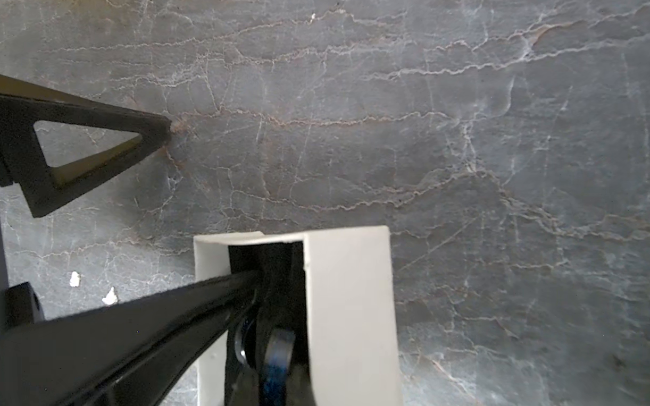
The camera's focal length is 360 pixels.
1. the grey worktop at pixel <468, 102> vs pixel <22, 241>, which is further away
The more distant is pixel <22, 241>.
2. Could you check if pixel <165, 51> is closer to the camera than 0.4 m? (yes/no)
yes
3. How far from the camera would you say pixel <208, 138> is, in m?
The depth is 0.179 m.
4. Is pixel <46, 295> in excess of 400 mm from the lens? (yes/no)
no
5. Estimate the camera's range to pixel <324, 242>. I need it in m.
0.089 m, roughly.
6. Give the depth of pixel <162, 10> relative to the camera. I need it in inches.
I'd estimate 7.4 in.
